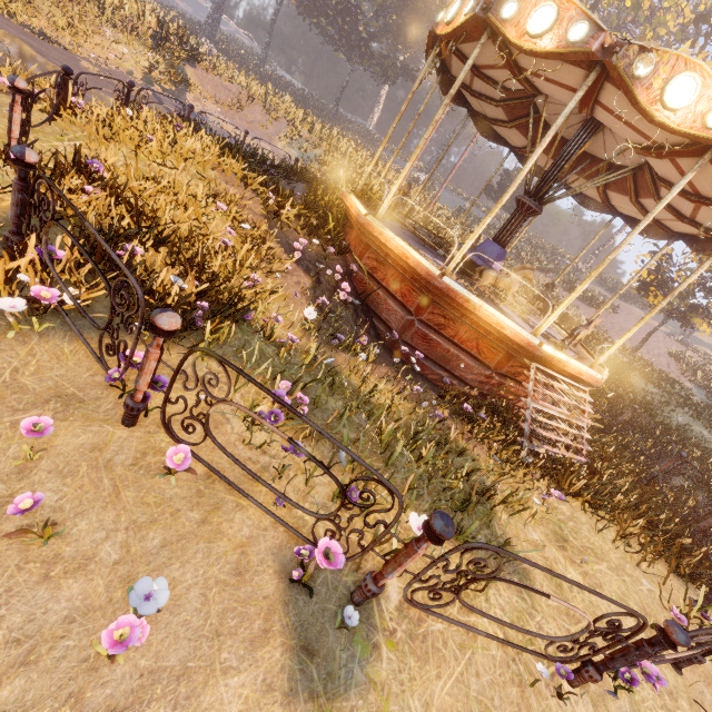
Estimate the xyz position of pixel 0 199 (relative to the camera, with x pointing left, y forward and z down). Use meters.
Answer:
(3.61, 3.61, -1.59)

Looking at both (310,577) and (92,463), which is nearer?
(92,463)

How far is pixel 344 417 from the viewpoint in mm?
3773

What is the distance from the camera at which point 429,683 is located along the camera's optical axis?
2.26 m

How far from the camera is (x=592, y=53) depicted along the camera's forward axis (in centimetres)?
462

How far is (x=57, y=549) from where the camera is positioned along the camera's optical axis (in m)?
1.79

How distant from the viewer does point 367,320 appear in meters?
6.75

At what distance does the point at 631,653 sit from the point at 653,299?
2028cm

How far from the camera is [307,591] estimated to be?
7.54 ft

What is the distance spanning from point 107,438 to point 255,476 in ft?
3.32

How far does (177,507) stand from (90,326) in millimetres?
1795

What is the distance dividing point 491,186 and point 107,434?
1806 inches

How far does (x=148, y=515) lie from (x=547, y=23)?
719 centimetres

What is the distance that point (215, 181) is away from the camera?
604cm

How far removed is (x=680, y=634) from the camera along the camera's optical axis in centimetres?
238

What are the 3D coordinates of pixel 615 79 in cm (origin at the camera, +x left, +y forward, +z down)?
(-339, 465, -361)

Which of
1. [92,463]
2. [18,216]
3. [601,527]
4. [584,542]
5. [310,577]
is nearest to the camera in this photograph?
[92,463]

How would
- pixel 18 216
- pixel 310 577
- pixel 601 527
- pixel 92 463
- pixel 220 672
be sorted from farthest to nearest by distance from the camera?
1. pixel 601 527
2. pixel 18 216
3. pixel 310 577
4. pixel 92 463
5. pixel 220 672

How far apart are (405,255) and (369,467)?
4992mm

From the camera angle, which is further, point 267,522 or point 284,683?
point 267,522

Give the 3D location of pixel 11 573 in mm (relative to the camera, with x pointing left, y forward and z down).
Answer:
(1592, 1646, 1005)

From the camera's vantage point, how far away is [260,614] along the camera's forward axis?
2066 mm
